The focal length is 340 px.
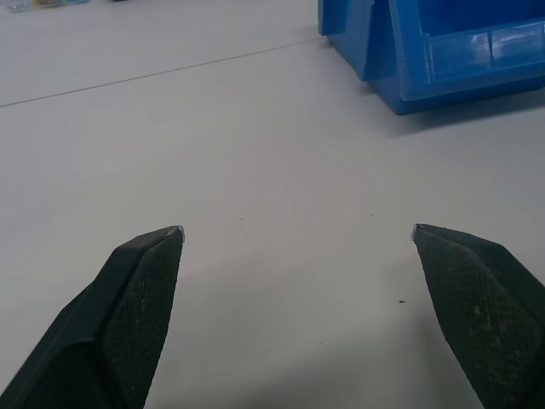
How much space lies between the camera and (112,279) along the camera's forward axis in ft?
0.221

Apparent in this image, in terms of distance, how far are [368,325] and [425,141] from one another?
11.5 centimetres

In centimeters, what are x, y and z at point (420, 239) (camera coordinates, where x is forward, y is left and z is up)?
(9.7, -4.3, -1.0)

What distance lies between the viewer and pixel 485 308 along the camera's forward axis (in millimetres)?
68

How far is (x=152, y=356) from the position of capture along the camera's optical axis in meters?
0.075

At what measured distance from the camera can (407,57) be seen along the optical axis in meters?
0.162

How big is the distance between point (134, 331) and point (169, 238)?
0.096 ft

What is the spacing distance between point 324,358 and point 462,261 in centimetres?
5.1

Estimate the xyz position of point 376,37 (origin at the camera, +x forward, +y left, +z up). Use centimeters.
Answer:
(18.7, -5.9, 9.4)

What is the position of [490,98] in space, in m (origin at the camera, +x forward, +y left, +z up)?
(0.200, -0.131, 0.065)

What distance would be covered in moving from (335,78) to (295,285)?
17.3 cm

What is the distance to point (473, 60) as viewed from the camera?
161 mm

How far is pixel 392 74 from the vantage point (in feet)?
0.613

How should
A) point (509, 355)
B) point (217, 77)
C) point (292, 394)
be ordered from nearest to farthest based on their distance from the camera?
point (509, 355) < point (292, 394) < point (217, 77)

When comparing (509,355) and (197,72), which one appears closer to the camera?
(509,355)

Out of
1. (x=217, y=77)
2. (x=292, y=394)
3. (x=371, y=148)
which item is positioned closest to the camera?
(x=292, y=394)

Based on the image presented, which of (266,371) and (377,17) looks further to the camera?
(377,17)

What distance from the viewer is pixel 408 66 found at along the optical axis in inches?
6.40

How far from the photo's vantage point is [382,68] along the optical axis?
195 mm

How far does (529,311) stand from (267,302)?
0.247 feet

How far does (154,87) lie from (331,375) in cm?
23.9

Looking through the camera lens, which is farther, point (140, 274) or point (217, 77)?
point (217, 77)

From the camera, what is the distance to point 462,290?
7.6 centimetres
